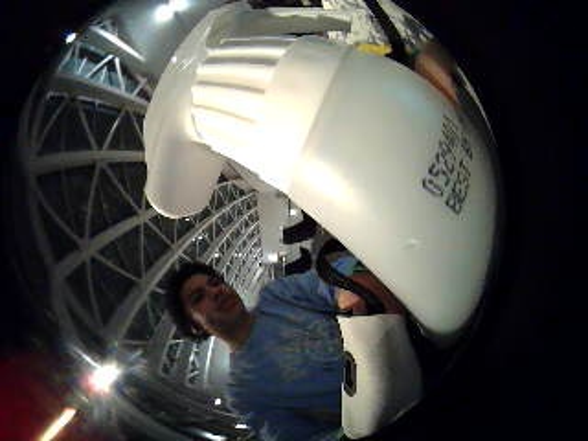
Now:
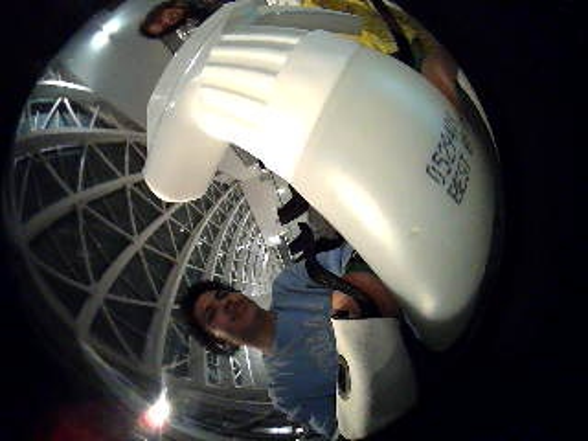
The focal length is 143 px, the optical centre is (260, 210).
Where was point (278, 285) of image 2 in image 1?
[267, 291]
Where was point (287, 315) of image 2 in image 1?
[267, 321]
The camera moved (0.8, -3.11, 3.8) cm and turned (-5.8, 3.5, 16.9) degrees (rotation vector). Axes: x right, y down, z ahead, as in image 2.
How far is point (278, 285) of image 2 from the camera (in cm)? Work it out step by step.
Match in image 1: (267, 291)
Lens distortion: too large to triangulate
Estimated depth ≈ 45.3 cm
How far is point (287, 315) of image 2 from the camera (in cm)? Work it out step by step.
Match in image 1: (267, 321)
Lens distortion: too large to triangulate
Estimated depth ≈ 36.8 cm
